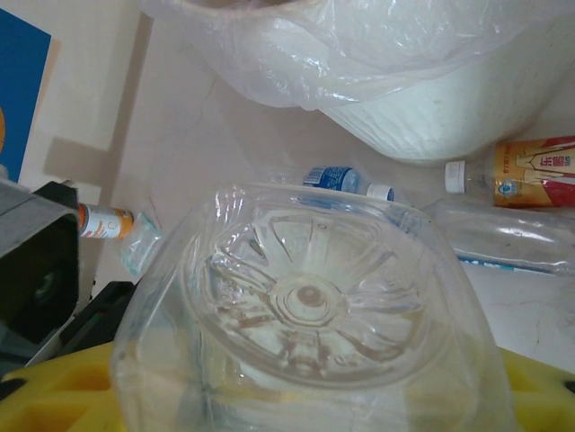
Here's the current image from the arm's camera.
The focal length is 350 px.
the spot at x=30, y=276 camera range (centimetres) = 9.0
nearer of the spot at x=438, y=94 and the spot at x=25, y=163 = spot at x=438, y=94
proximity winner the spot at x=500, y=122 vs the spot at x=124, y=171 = spot at x=500, y=122
